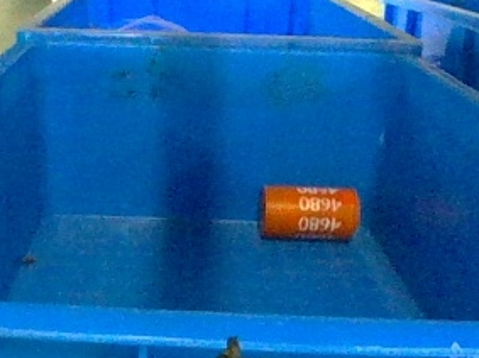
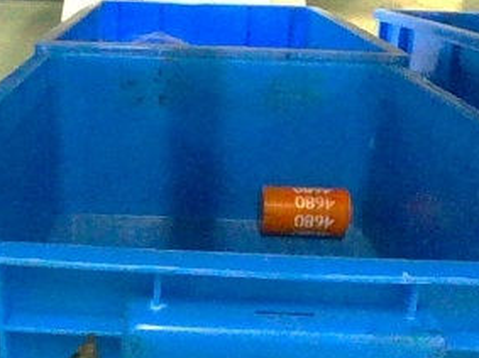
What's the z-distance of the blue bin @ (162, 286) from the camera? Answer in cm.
The camera is separated from the blue bin @ (162, 286) by 22.1 centimeters.
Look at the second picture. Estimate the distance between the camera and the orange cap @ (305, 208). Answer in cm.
From the look of it, the orange cap @ (305, 208) is 59.9 centimeters from the camera.
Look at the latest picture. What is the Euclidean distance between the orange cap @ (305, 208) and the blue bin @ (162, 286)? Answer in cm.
A straight line from the orange cap @ (305, 208) to the blue bin @ (162, 286) would be 40.0 centimeters long.
